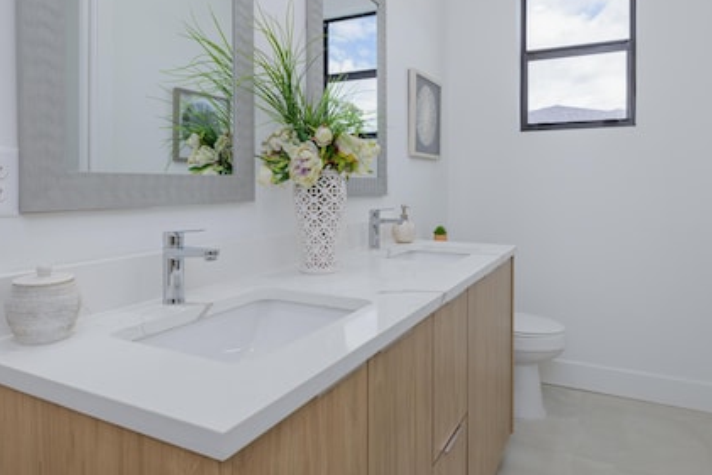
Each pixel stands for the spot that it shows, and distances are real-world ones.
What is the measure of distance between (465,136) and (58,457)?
2.80 metres

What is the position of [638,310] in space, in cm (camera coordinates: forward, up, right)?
(277, -38, 147)

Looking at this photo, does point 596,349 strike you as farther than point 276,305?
Yes

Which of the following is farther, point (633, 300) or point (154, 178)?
point (633, 300)

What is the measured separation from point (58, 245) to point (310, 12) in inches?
44.0

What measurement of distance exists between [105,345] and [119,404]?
0.80ft

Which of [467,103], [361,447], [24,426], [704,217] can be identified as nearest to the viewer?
[24,426]

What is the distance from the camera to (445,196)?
310 cm

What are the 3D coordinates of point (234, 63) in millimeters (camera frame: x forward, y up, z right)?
(1350, 453, -316)

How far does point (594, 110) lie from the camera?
2867 mm

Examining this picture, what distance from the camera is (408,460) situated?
1045mm

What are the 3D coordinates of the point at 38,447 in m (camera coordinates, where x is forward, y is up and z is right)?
(0.69, -0.28, -0.42)

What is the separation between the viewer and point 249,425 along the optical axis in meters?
0.56

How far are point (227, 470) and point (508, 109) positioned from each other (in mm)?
2825

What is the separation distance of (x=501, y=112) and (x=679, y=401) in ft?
5.80

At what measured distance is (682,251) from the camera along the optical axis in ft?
8.70

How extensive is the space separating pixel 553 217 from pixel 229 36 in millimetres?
2184

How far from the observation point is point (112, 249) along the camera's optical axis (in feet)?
3.47

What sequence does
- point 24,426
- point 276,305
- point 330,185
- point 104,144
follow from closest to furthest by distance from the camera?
point 24,426 → point 104,144 → point 276,305 → point 330,185

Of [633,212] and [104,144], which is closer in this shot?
[104,144]

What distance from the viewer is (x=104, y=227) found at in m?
1.04

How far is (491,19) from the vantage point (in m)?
3.01

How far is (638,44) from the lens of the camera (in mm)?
2697
